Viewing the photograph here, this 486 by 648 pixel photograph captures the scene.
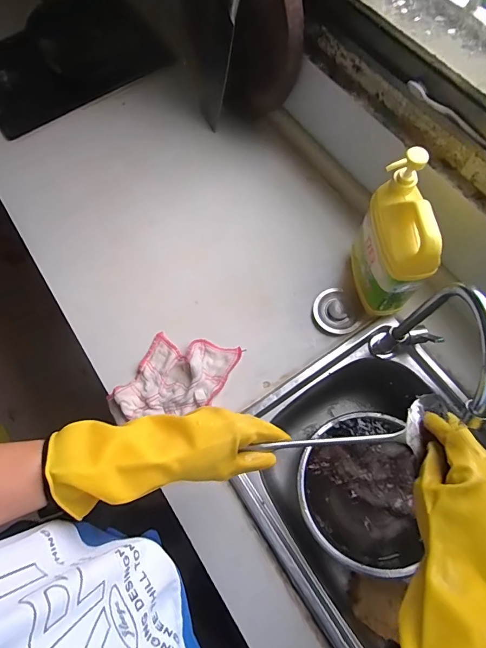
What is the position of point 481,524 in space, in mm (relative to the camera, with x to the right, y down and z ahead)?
(217, 183, 358)

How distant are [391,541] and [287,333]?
396 mm

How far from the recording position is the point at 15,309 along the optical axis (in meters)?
1.79

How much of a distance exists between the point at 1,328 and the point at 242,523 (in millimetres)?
1665

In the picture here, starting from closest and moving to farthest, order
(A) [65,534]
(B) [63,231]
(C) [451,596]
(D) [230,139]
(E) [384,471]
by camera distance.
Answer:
(C) [451,596] → (A) [65,534] → (E) [384,471] → (D) [230,139] → (B) [63,231]

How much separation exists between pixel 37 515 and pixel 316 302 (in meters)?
0.49

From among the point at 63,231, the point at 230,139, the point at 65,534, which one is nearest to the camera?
the point at 65,534

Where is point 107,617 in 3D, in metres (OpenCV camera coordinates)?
(-0.104, 0.228, 0.304)

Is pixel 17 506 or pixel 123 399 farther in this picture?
pixel 123 399

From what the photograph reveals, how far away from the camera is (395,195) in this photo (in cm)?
54.0

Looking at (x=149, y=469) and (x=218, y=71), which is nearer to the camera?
(x=149, y=469)

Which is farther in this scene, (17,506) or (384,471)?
(384,471)

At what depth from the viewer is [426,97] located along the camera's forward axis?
0.54 m

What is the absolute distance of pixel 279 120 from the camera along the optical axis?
793 millimetres

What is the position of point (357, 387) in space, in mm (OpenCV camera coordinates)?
(221, 122, 759)

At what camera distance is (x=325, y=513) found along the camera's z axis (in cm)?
66.8

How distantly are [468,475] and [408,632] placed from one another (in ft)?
0.48

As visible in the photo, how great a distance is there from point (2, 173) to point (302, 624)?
1.03m

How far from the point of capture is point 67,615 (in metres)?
0.27

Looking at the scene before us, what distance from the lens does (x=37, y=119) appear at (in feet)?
2.97

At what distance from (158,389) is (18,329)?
4.842 feet

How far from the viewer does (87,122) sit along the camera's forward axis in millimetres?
898

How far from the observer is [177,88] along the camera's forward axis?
89.5cm
